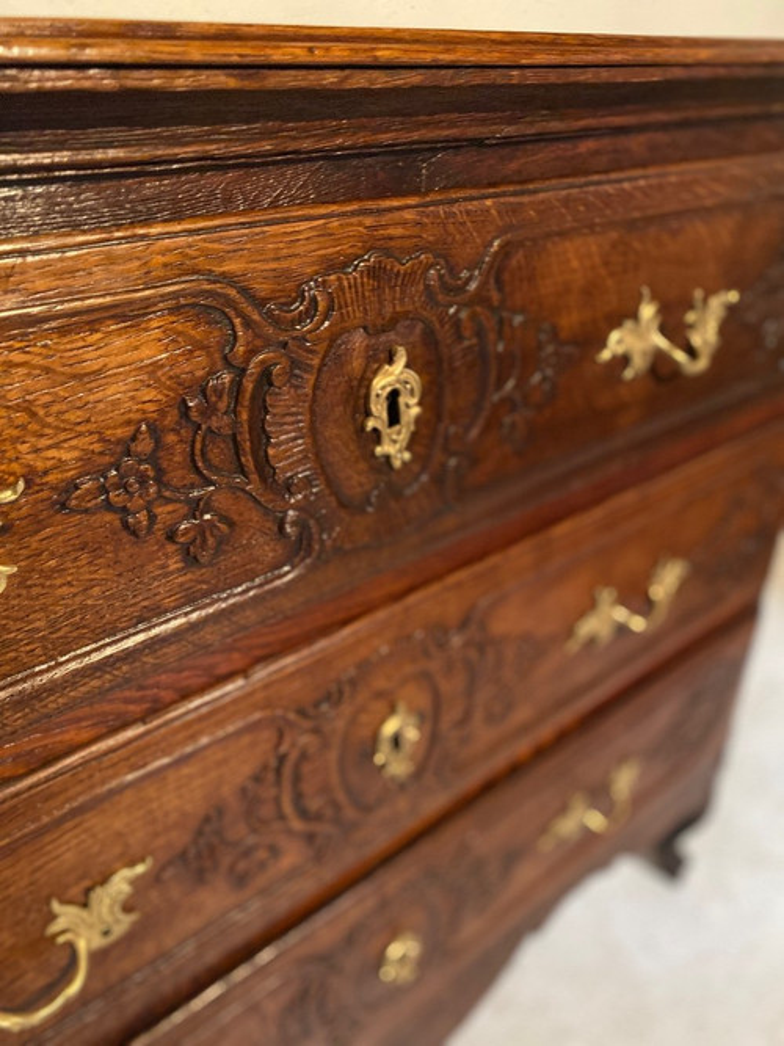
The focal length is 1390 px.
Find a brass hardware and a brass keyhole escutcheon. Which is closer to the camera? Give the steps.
Brass hardware: at (653, 339), depth ≈ 103.4 cm
Brass keyhole escutcheon: at (394, 408), depth ≈ 90.2 cm
Comparison: 90.2 < 103.4
Closer: brass keyhole escutcheon
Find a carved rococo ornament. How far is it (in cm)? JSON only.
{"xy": [304, 402], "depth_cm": 85.7}
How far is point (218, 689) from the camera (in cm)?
90.8
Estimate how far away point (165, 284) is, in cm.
77.5
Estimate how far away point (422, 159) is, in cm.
84.0
